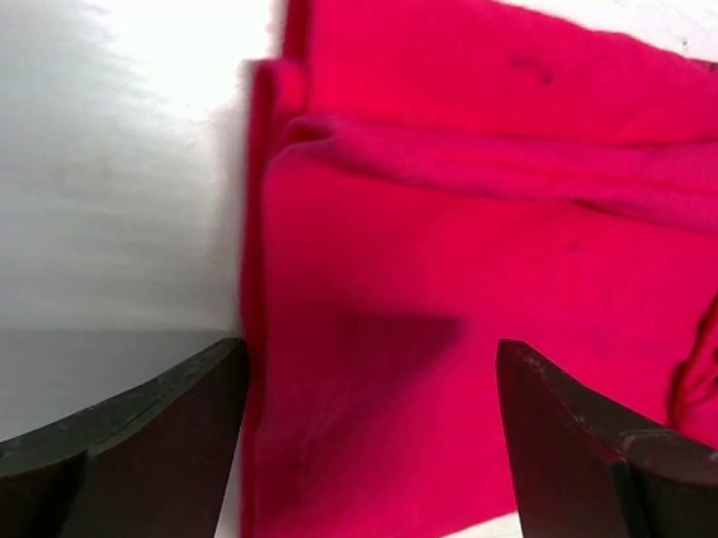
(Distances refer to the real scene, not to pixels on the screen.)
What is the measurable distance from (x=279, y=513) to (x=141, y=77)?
0.387 feet

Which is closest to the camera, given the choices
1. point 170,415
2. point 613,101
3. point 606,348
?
point 170,415

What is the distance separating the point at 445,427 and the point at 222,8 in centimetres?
13.3

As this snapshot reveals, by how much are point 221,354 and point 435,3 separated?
0.306ft

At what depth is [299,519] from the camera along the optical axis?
168mm

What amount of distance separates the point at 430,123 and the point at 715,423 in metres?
0.210

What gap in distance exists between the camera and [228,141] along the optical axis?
0.134 m

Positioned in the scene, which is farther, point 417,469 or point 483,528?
point 483,528

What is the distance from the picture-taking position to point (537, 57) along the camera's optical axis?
152 mm

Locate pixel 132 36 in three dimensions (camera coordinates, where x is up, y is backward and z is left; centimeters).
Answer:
(4.6, -11.9, 4.5)

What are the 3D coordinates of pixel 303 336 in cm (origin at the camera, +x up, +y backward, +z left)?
(-1.7, -14.9, 1.4)

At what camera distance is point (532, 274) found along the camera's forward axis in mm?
178

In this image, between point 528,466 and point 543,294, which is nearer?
point 528,466

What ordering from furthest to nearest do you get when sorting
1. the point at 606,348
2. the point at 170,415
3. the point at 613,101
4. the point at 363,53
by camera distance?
the point at 606,348 → the point at 613,101 → the point at 363,53 → the point at 170,415

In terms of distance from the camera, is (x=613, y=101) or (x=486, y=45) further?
(x=613, y=101)

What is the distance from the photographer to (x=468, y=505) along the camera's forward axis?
0.208m

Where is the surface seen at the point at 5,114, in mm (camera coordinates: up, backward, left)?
(29, -114, 66)

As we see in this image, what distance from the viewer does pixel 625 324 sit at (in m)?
0.211

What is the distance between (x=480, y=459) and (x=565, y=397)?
0.362ft

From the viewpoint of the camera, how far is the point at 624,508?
65mm

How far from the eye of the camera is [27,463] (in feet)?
0.239

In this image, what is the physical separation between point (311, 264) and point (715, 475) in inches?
3.92

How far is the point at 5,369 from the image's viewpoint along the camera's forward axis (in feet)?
0.424
